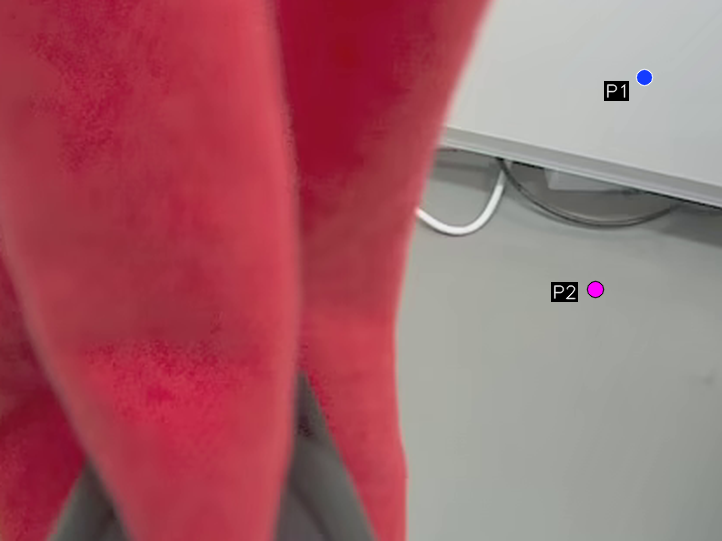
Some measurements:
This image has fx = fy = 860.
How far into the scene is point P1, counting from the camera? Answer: Approx. 690 mm.
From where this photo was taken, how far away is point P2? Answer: Approx. 764 mm.
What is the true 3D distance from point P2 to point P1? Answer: Approx. 181 mm.
